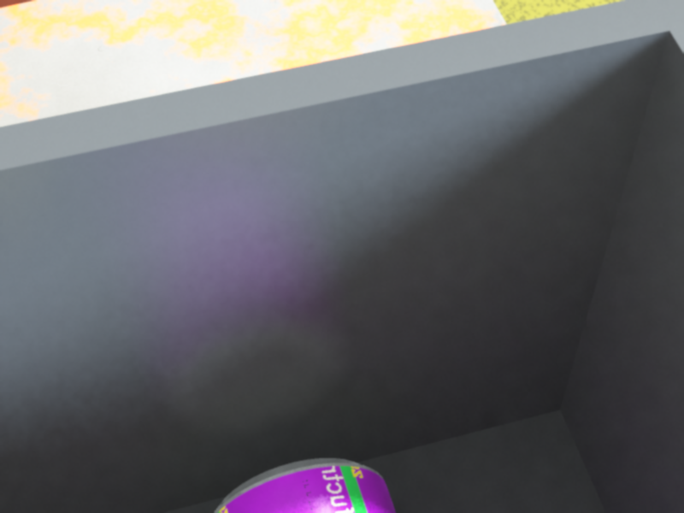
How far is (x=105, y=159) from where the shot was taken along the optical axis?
0.272 meters

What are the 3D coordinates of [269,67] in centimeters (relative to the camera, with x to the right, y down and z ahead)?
(-2.8, -7.4, 51.8)

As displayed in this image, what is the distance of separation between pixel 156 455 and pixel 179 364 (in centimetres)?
4.5

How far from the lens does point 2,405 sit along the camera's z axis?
332mm

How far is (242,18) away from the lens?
1.754ft

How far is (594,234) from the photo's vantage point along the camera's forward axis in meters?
0.348

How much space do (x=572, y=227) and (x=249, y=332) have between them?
0.287ft

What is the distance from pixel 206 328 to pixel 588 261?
0.106 metres

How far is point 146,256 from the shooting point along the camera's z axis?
0.301m

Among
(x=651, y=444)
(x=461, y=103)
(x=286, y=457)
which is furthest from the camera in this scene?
(x=286, y=457)

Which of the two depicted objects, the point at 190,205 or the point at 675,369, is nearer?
the point at 190,205

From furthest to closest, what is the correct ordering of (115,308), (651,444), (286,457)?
(286,457), (651,444), (115,308)

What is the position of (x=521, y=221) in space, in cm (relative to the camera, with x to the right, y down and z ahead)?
(4.5, -0.9, 33.3)

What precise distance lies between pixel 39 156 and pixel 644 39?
0.133 m

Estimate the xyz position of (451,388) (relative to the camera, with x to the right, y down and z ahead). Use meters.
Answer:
(0.033, 0.039, 0.393)

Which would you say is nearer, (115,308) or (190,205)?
(190,205)

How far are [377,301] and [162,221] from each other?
0.240ft

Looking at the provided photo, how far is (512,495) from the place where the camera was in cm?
40.8

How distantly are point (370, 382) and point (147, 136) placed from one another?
5.14 inches

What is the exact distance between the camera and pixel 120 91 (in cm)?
51.0

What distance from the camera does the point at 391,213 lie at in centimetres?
31.5

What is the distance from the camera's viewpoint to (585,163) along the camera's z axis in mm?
322
